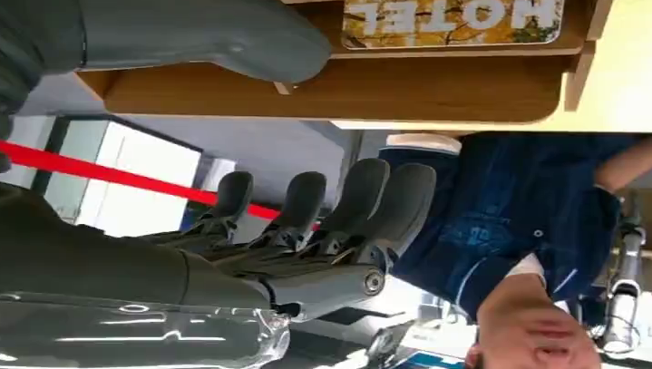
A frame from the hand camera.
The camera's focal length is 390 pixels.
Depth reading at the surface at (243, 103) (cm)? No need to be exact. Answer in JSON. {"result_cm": 22}
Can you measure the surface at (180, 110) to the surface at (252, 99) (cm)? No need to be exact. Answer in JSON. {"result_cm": 4}
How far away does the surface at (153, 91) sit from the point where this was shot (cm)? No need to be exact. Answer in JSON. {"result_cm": 24}
